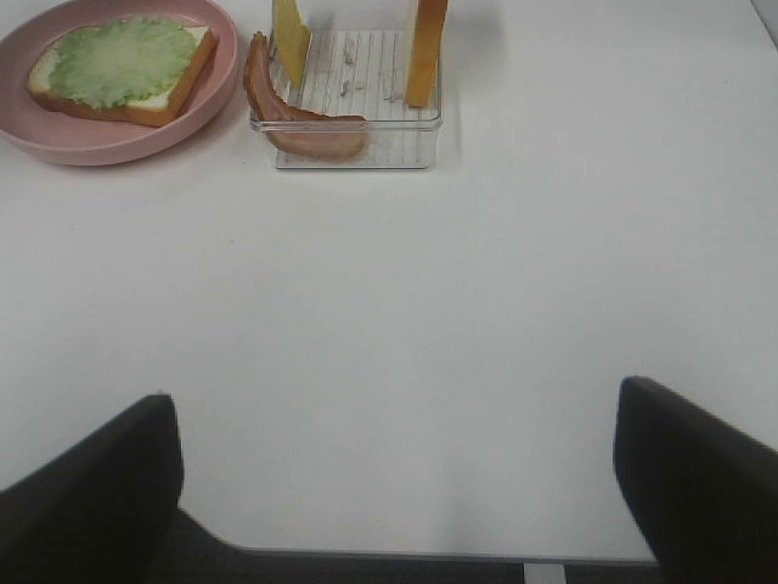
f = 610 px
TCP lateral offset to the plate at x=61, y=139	Left by 239 millimetres
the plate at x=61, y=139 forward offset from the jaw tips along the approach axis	371 millimetres
